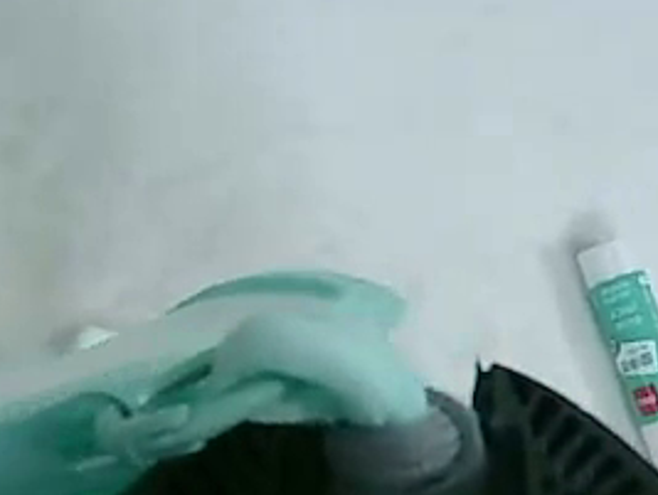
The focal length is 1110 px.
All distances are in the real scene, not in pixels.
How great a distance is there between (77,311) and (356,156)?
0.100m

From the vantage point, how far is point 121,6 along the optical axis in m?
0.367

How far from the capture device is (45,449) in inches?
4.91

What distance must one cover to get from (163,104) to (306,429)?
255mm

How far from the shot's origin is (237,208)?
1.173 feet

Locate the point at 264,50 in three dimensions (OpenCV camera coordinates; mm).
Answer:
(-21, -66, 372)

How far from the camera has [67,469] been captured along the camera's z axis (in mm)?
126

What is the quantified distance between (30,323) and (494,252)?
14.6 centimetres

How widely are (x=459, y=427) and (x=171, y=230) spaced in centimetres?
24.1

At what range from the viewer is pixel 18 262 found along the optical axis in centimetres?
34.1

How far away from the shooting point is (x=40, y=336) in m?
0.337

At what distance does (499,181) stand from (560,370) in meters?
0.068

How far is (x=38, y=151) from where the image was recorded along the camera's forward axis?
350 millimetres

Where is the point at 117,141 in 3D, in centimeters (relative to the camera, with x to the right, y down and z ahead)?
(-6.5, -3.3, 35.6)

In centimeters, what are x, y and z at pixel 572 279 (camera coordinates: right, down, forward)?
(8.3, 1.1, 37.2)

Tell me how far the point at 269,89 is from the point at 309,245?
5.4 centimetres

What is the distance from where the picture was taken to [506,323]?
0.363 m

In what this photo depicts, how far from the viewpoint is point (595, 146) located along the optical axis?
1.267 ft
